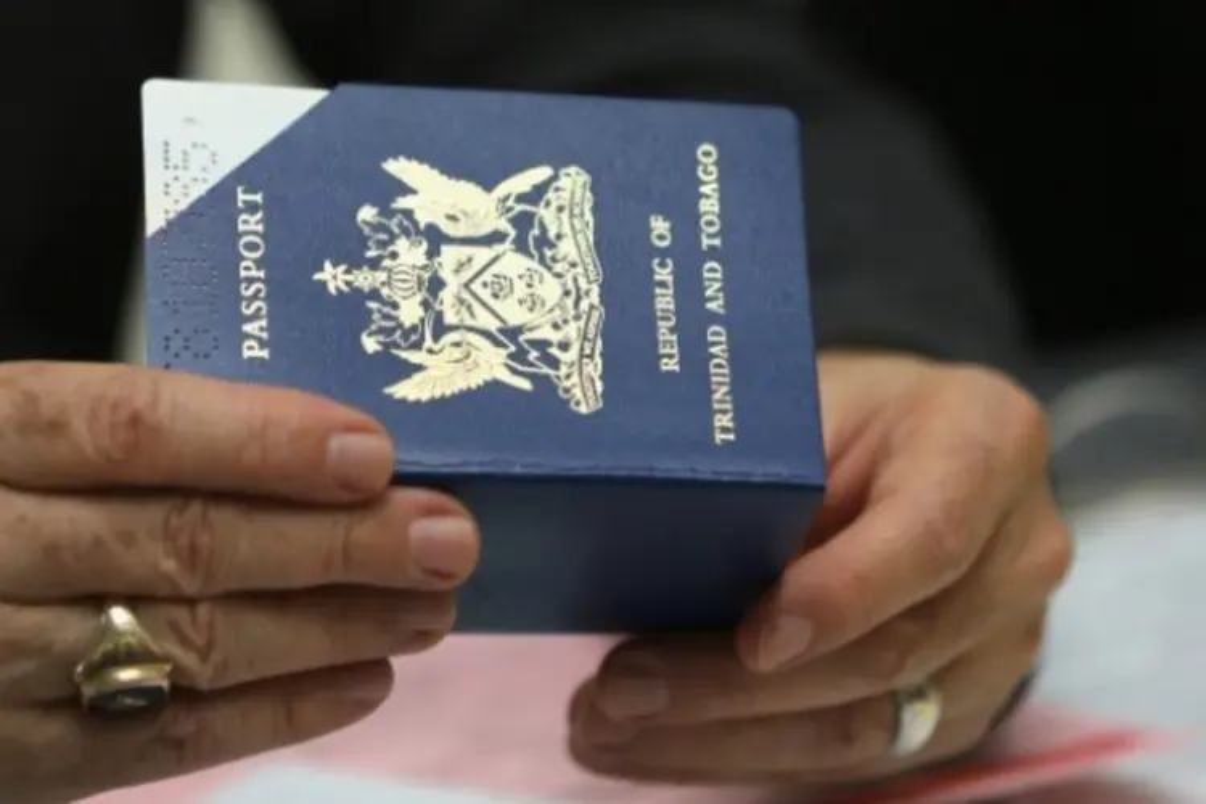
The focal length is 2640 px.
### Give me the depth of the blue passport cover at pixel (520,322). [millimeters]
474 mm

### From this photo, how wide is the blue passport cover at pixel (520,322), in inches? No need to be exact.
4 in

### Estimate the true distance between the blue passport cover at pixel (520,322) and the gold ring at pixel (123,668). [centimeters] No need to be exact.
9 cm

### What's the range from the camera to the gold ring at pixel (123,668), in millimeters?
468 mm

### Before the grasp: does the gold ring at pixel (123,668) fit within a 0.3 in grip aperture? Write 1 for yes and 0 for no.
0

